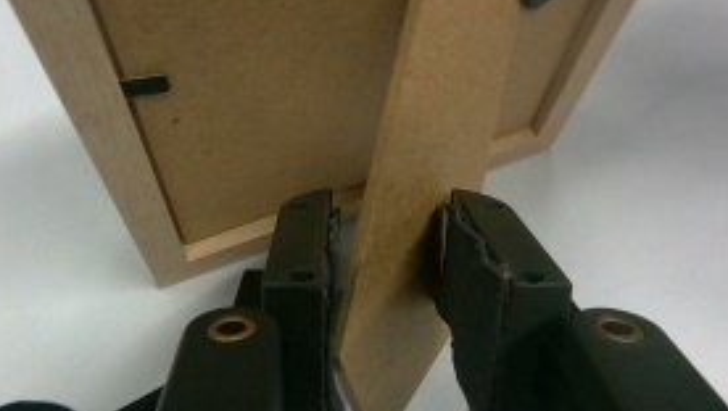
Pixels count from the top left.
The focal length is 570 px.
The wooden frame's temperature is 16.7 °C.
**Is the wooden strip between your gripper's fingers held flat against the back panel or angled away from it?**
Angled away from it

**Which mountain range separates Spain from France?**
The Pyrenees separate Spain from France.

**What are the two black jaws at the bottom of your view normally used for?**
They are used to grip and hold objects.

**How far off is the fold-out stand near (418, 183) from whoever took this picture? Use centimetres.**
Approx. 9.0 centimeters

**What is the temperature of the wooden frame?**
16.7 °C

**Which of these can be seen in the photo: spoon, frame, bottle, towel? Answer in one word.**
Frame

